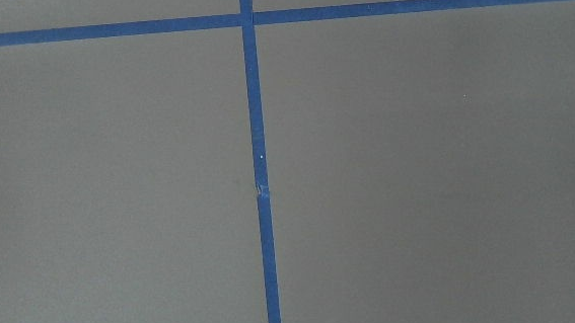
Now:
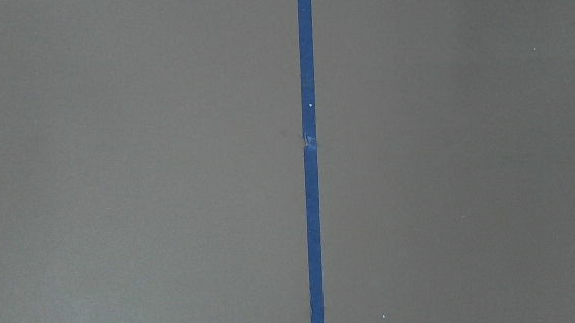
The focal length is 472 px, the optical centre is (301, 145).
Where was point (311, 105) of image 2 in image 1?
[262, 156]
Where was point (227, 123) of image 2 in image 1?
[184, 176]
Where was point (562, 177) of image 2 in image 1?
[498, 212]
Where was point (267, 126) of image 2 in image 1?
[221, 177]
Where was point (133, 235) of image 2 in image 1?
[98, 287]
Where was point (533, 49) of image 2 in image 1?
[463, 96]
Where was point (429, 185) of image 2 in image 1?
[376, 226]
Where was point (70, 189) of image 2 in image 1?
[36, 246]
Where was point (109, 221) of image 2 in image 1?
[74, 274]
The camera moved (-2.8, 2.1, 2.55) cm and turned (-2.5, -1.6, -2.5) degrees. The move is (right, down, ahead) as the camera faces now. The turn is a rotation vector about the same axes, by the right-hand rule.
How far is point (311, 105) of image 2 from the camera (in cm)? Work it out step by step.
Match in image 1: (262, 156)
Lens distortion: small
With the camera's turn undone = (262, 156) rotated by (2.5, 1.6, 2.5) degrees = (275, 134)
Parallax in x = 275 - 311 = -36 px
Pixels from centre = 275 - 301 = -26 px
Depth = (focal length * move right - pixels from centre * move ahead) / parallax = (472 * (-2.8) - (-26) * 2.55) / (-36) = (-1321.6 - (-66.3)) / (-36) = -1255.3 / (-36) = 34.9 cm
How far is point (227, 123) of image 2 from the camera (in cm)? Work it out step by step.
Match in image 1: (184, 176)
Lens distortion: small
With the camera's turn undone = (184, 176) rotated by (2.5, 1.6, 2.5) degrees = (197, 150)
Parallax in x = 197 - 227 = -30 px
Pixels from centre = 197 - 301 = -104 px
Depth = (focal length * move right - pixels from centre * move ahead) / parallax = (472 * (-2.8) - (-104) * 2.55) / (-30) = (-1321.6 - (-265.2)) / (-30) = -1056.4 / (-30) = 35.2 cm
